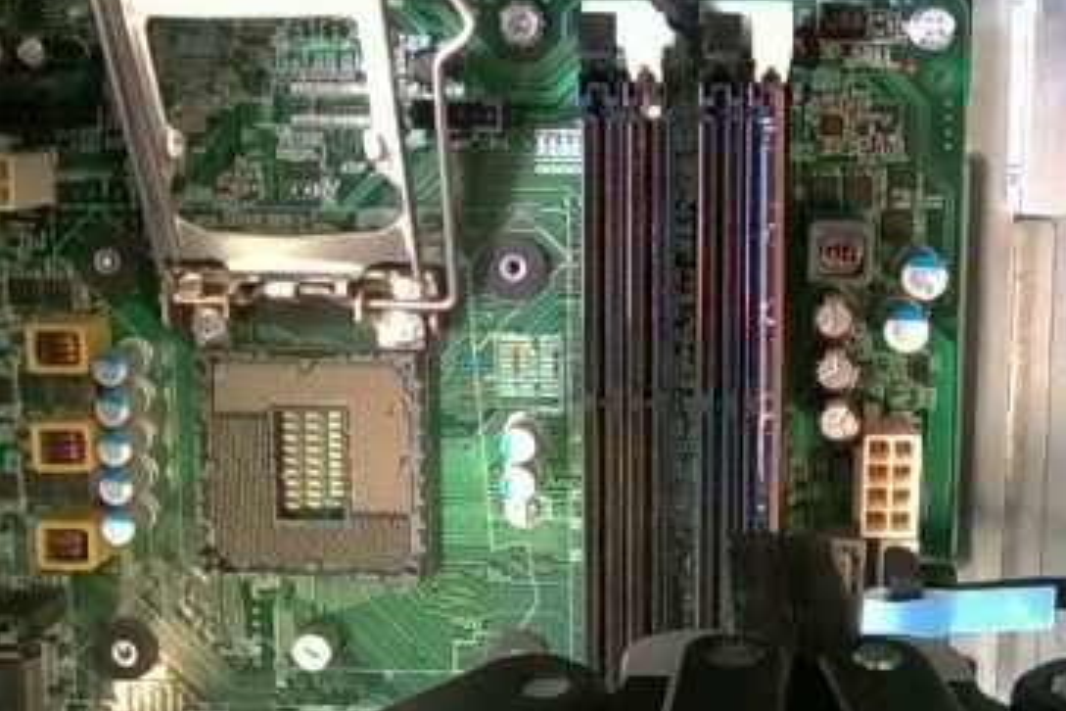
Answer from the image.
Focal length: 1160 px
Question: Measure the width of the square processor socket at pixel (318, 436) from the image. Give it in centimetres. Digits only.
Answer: 3.9

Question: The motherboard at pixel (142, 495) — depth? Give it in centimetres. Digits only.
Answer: 21.4

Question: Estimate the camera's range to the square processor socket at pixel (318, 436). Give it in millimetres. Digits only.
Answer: 213

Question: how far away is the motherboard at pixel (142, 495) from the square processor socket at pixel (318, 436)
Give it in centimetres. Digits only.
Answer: 3.5

